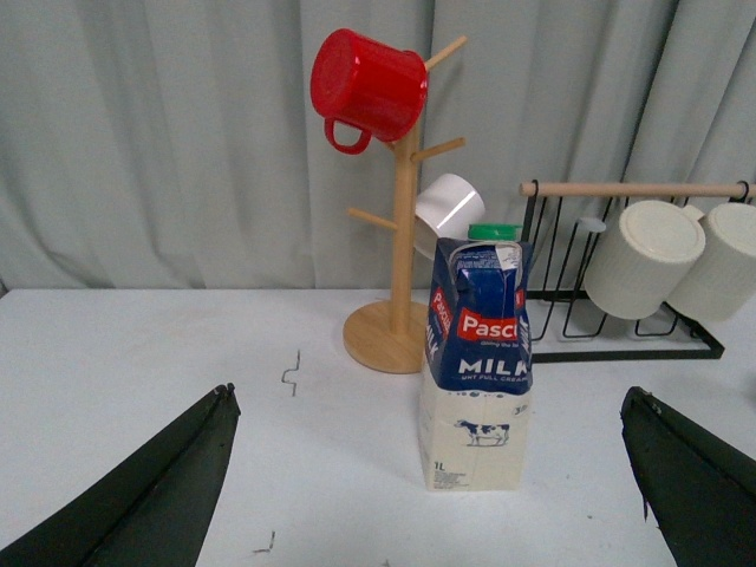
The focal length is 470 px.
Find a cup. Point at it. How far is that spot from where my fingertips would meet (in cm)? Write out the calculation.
Where the fingertips would meet: pixel (419, 390), depth ≈ 10.2 cm
Cup: pixel (369, 85), depth ≈ 33.8 cm
Ahead = object depth − fingertip depth = 33.8 − 10.2 = 23.6 cm
Right of the fingertips ≈ -1.5 cm
Down from the fingertips ≈ -16.9 cm
Straight-line distance = √(ahead² + right² + down²) = √(23.6² + (-1.5)² + (-16.9)²) = 29.1 cm
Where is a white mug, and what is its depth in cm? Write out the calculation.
Location: (450, 206)
Opposite edges: (414, 240), (474, 187)
Span in pixels = √((474 − 414)² + (240 − 187)²) = 80 px
Real span ≈ 7.9 cm
Depth = focal length × real span ÷ span in pixels = 470 × 7.9 ÷ 80 = 46.4 cm
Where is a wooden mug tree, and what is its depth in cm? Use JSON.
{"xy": [384, 333], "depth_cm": 52.2}
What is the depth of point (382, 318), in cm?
54.4
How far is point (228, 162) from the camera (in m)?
0.503
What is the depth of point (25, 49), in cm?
43.4
